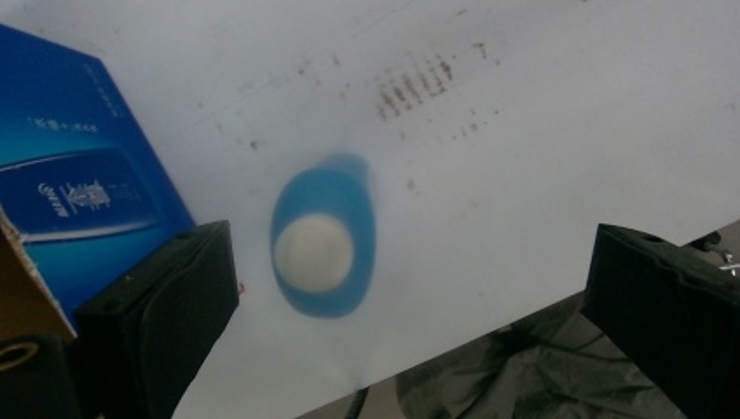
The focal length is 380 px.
How much distance separates the camera from the surface at column 301, row 138, in m? Leave out the unit.
=> 0.336
What depth does the camera see the surface at column 466, row 105 at, in m? Leave out the unit.
=> 0.328
Depth to the surface at column 587, row 123, please. Report lengths in m. Leave out the unit.
=> 0.329
